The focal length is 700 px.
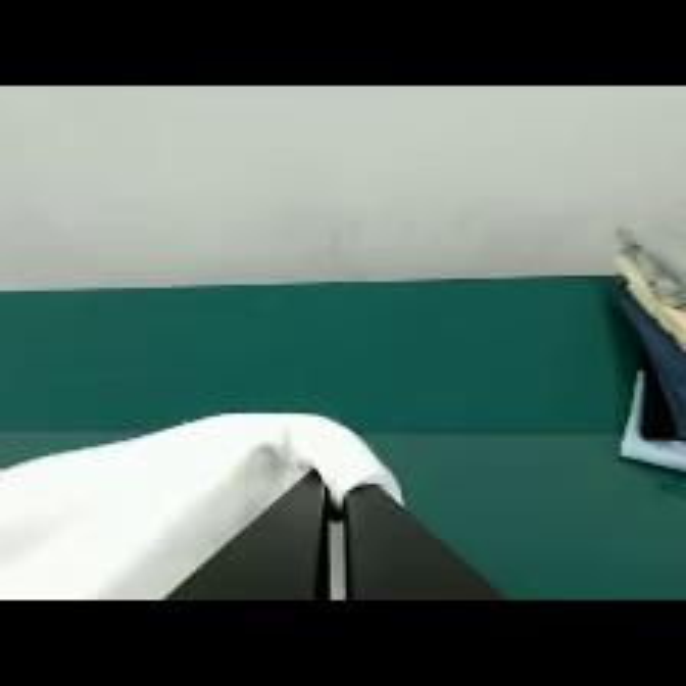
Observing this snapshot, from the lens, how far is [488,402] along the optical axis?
0.870 m

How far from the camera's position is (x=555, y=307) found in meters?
0.818

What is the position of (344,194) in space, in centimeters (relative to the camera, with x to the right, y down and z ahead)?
(5.6, -22.6, 84.8)

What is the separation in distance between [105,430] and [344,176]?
0.462 m

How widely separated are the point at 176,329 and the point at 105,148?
23.2 cm

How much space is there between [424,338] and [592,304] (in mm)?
195

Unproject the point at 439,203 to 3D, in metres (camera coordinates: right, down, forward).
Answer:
(0.170, -0.213, 0.842)

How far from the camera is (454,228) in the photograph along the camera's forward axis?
0.860 m

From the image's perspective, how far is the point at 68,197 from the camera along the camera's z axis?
2.922ft

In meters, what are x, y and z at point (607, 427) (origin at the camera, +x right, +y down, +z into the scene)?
(0.373, 0.056, 0.847)

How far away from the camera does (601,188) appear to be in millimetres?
812

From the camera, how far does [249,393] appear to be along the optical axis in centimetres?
91.2

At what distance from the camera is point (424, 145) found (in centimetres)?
80.2

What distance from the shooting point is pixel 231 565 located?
114 mm

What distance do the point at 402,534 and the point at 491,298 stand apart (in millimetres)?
741

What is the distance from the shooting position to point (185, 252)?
0.921 metres

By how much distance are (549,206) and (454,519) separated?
38.5cm

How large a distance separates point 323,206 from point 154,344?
0.276 meters
